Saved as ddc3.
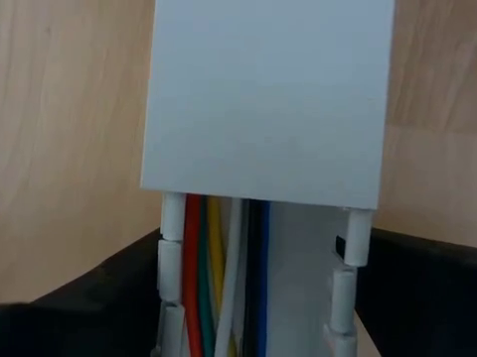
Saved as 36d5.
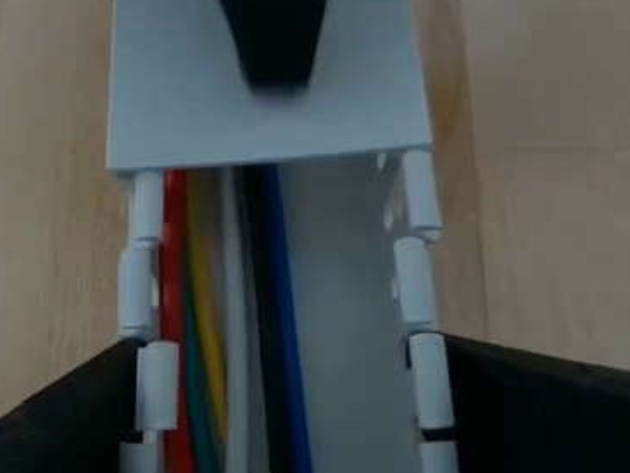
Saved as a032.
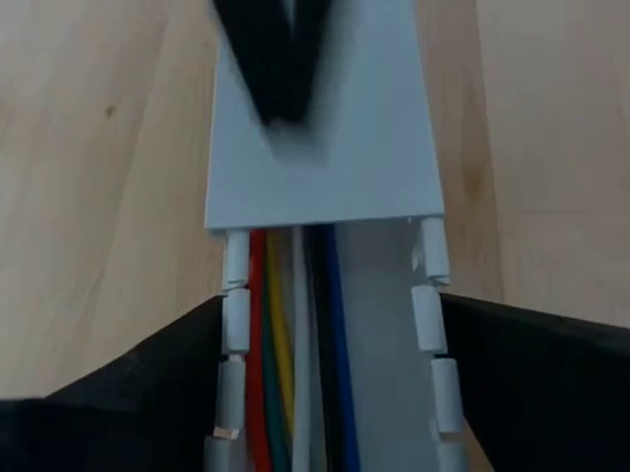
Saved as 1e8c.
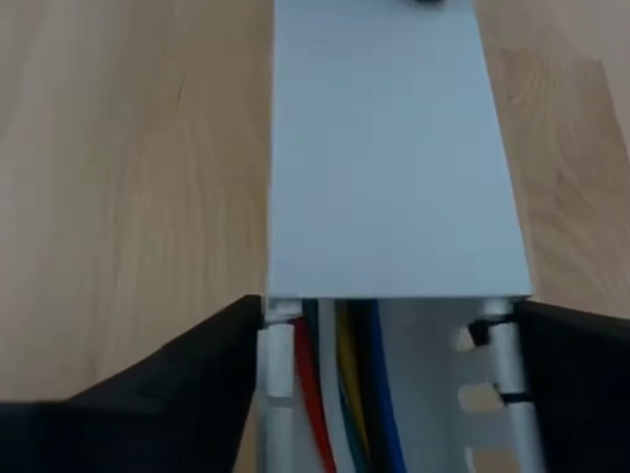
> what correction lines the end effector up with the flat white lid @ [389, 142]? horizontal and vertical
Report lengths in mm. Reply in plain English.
The move is 3mm right and 43mm up.
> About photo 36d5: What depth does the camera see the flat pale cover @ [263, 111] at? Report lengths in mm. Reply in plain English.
The depth is 96mm.
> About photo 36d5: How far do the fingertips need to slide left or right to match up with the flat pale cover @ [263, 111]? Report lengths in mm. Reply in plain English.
Just about 5mm left.
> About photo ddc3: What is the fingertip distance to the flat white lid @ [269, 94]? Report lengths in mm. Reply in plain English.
Close to 55mm.
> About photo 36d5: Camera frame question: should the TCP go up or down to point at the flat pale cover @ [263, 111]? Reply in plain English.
Move up in the image.
